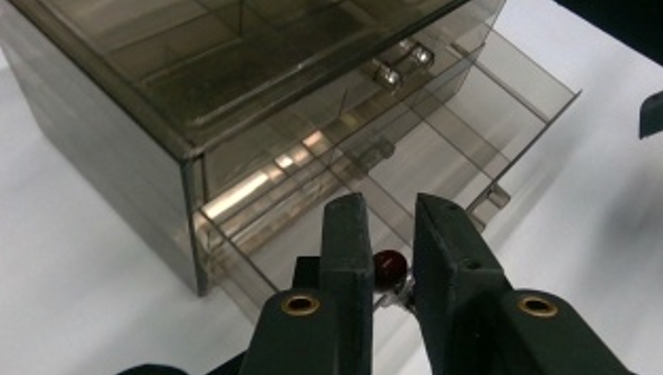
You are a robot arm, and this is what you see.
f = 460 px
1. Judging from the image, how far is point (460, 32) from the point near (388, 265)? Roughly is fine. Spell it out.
Nineteen centimetres
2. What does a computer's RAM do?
It temporarily holds the data and programs the computer is actively using.
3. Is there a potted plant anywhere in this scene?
No, there's no potted plant in view.
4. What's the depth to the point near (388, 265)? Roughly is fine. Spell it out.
Nine centimetres
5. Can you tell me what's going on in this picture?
Two dark gripper fingers are positioned around a small item with a dark red, rounded top, in front of a see-through, smoky-tinted box with an open drawer.
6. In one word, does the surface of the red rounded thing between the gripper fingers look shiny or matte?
Shiny
